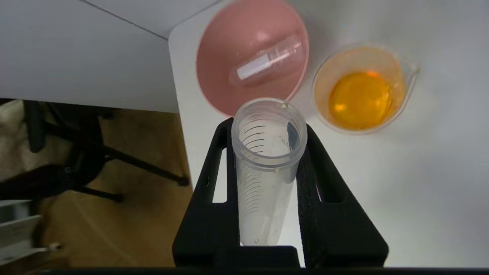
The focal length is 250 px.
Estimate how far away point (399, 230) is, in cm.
29.1
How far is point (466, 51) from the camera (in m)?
0.261
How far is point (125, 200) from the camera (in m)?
1.637
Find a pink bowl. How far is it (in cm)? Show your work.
Pixel: (253, 23)
Edges: (196, 69), (307, 37)
Size in the image = √((307 - 196)² + (69 - 37)²) = 116 px
Real size ≈ 14.7 cm
Distance from the camera = focal length · real size / size in the image = 250 · 14.7 / 116 = 31.7 cm
